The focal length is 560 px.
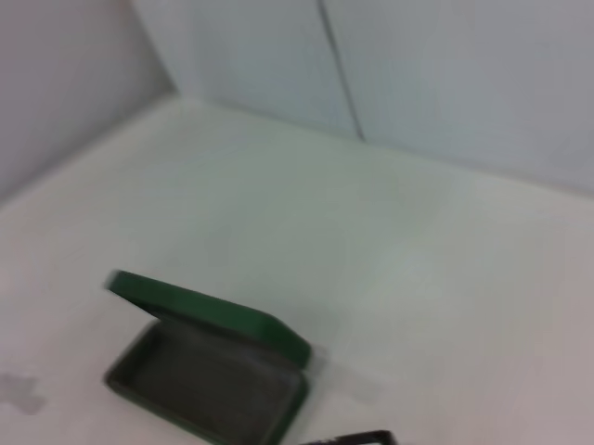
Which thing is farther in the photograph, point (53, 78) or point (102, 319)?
point (53, 78)

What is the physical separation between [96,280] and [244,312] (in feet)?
0.943

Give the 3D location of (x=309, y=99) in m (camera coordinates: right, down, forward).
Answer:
(0.007, -0.138, 0.622)

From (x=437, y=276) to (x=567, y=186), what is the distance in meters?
0.132

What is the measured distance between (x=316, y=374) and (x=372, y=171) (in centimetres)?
24.2

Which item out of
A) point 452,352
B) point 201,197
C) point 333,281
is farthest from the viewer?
point 201,197

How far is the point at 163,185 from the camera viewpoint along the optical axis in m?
0.680

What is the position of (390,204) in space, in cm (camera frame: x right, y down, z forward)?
(8.2, -1.8, 52.9)

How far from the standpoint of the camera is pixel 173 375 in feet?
1.450

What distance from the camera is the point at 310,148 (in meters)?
0.641

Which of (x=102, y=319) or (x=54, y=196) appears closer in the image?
(x=102, y=319)

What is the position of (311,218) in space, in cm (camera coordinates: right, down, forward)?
(0.8, -0.5, 55.1)

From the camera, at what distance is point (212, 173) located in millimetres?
666

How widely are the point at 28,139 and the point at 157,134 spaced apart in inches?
6.76

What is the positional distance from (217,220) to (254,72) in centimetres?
18.8

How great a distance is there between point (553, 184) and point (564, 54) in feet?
0.393

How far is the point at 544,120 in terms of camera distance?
433 millimetres

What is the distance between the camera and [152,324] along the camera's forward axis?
0.496 m

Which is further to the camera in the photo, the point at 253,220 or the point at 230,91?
the point at 230,91

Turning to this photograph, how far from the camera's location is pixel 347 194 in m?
0.560

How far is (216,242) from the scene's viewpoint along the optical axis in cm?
56.8

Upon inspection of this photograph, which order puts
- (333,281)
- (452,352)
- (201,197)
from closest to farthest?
(452,352) → (333,281) → (201,197)

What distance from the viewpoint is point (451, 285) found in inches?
16.82
